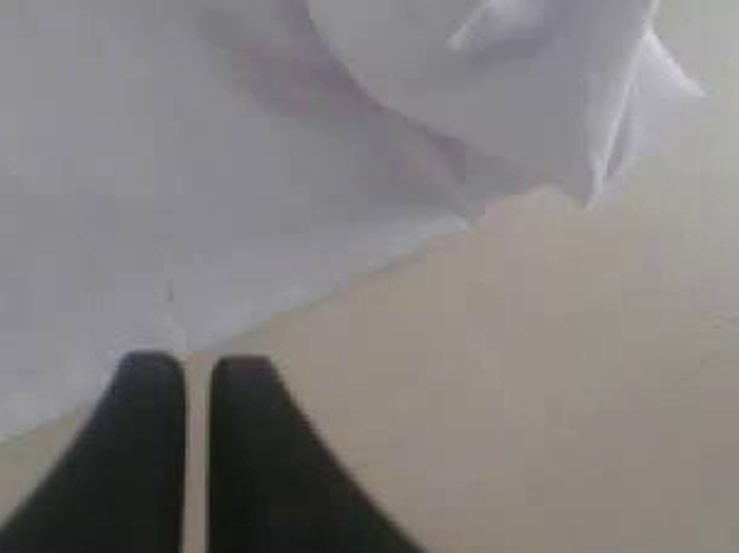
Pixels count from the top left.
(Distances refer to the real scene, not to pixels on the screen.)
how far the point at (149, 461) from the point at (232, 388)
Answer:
The distance is about 0.017 m.
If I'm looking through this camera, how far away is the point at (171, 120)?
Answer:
The camera is 0.331 m from the point at (171, 120).
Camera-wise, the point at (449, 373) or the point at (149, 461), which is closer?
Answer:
The nearer one is the point at (149, 461).
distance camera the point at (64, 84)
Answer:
Around 0.318 m.
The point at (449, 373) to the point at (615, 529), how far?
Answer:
I'd say 0.066 m.
